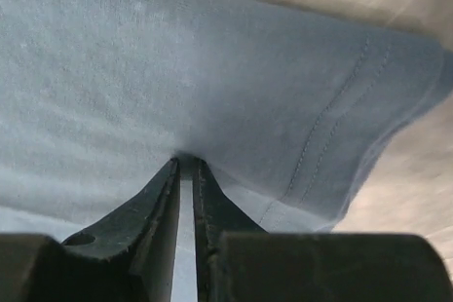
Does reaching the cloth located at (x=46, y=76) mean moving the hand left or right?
Left.
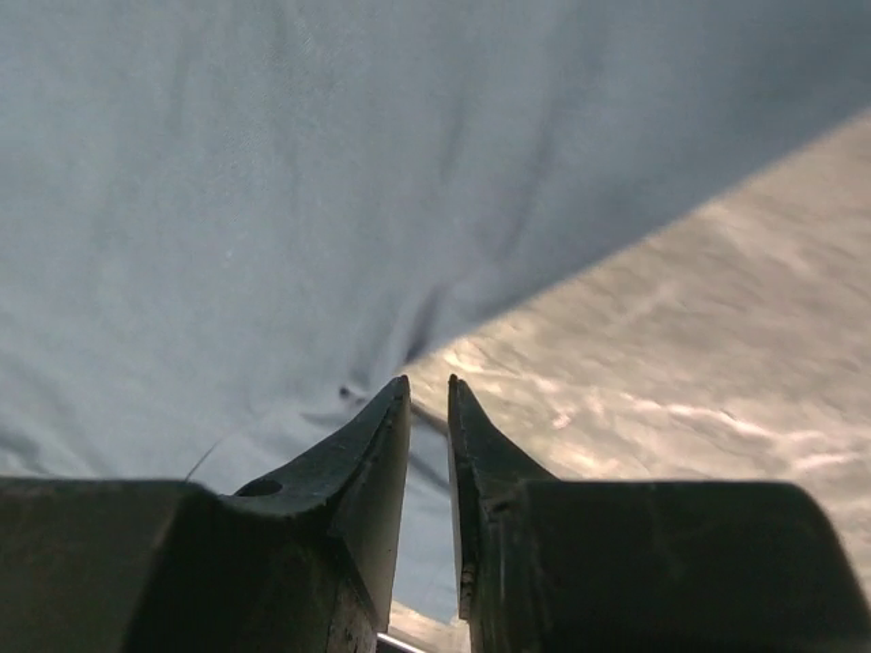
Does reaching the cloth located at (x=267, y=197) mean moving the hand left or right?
Left.
